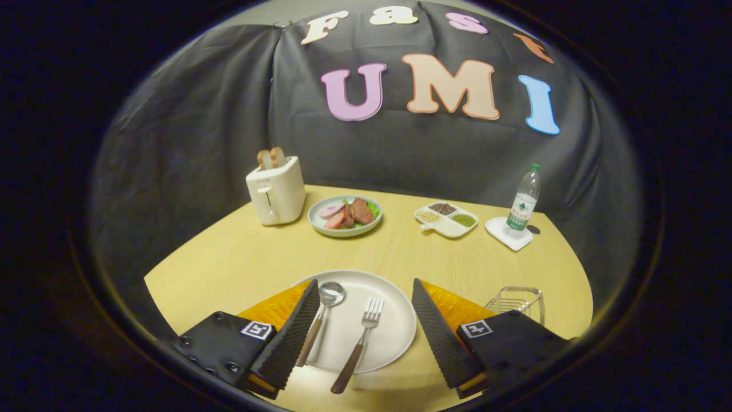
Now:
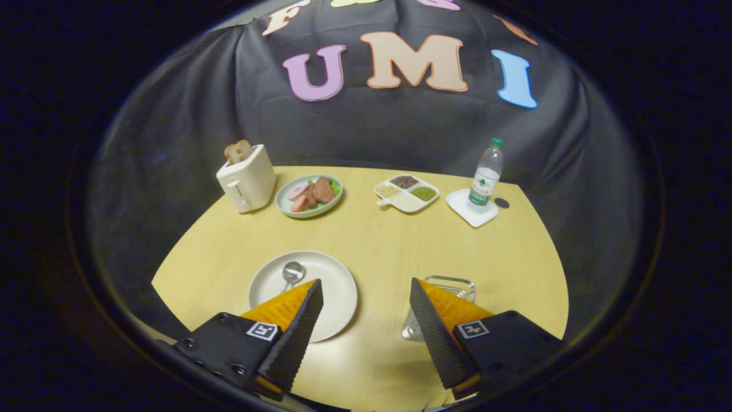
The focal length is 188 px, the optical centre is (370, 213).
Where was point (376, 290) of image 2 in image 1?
hidden
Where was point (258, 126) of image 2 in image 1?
[289, 140]
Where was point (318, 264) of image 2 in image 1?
[364, 286]
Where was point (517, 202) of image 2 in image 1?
[546, 228]
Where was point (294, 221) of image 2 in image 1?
[328, 240]
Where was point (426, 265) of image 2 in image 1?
[474, 286]
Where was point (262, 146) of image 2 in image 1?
[296, 158]
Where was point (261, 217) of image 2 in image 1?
[289, 231]
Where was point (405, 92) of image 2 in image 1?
[442, 119]
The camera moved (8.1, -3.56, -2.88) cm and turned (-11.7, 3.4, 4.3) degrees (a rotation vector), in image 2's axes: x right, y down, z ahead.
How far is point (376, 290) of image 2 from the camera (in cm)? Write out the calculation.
Match in image 1: hidden, so can't triangulate
Depth ≈ 32.3 cm
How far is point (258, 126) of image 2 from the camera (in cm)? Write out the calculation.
Match in image 1: (289, 140)
Lens distortion: too large to triangulate
Depth ≈ 73.8 cm
